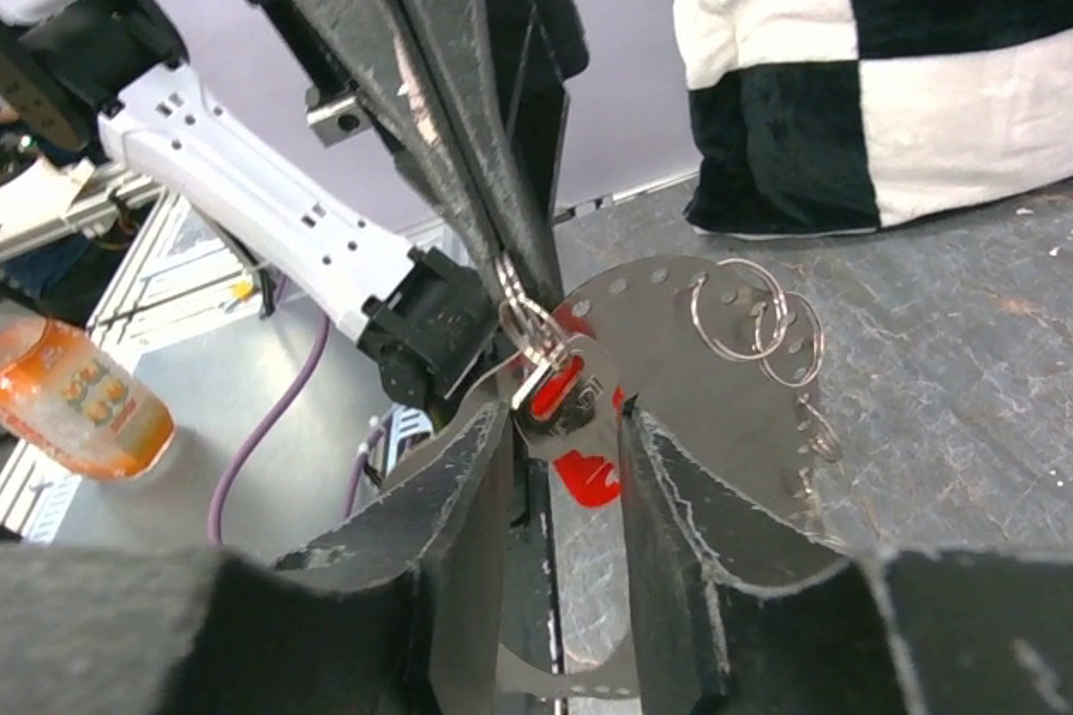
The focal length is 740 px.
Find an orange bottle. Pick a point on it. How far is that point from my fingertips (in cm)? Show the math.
Where the fingertips would meet: pixel (564, 417), depth ≈ 15.0 cm
Orange bottle: pixel (48, 386), depth ≈ 59.2 cm
Ahead = object depth - fingertip depth = 59.2 - 15.0 = 44.2 cm
Right of the fingertips ≈ -42.0 cm
Down from the fingertips ≈ 2.6 cm
Straight-line distance = sqrt(ahead^2 + right^2 + down^2) = sqrt(44.2^2 + (-42.0)^2 + 2.6^2) = 61.0 cm
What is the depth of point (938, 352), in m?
0.481
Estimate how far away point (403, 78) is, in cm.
14.6
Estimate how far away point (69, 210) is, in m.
1.168
